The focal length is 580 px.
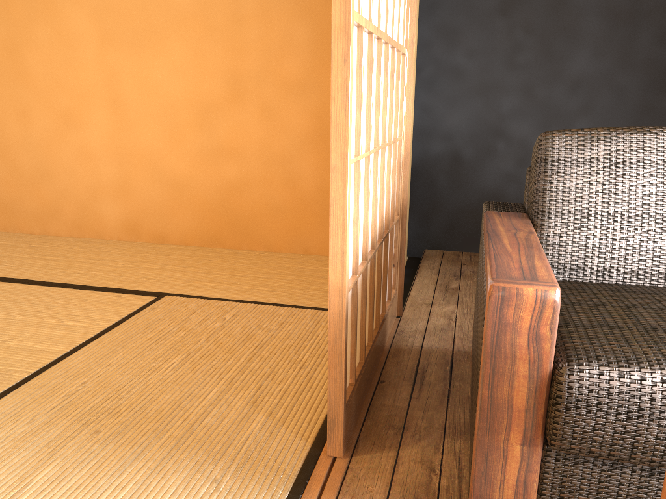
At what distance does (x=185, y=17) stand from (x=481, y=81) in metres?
1.60

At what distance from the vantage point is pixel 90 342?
2029 millimetres

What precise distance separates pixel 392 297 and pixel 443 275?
77cm

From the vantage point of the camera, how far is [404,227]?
222 cm

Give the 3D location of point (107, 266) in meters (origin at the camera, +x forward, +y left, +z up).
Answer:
(2.93, 1.15, -0.03)

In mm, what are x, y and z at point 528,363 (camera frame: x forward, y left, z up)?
(1025, -347, -182)

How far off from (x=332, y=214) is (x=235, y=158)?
6.75 feet

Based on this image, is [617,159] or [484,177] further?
[484,177]

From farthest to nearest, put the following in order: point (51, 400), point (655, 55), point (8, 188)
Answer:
1. point (8, 188)
2. point (655, 55)
3. point (51, 400)

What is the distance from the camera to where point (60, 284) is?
2647mm

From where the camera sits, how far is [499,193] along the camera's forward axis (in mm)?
3178

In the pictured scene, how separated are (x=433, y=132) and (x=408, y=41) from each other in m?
1.19

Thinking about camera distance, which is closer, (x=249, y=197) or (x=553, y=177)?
(x=553, y=177)

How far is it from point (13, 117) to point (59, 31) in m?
0.61

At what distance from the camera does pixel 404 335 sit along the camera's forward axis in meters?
2.12

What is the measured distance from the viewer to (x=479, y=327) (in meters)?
1.32

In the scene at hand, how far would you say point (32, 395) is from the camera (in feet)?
5.46

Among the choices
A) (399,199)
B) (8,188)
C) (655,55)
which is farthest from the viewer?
(8,188)

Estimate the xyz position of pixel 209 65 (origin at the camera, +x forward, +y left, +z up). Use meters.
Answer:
(3.06, 0.65, 1.04)

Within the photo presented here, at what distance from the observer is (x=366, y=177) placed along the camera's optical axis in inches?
58.7

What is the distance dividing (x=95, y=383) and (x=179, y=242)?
1715 millimetres

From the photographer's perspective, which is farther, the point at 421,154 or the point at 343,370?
the point at 421,154

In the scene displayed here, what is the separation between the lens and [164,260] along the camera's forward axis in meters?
3.06
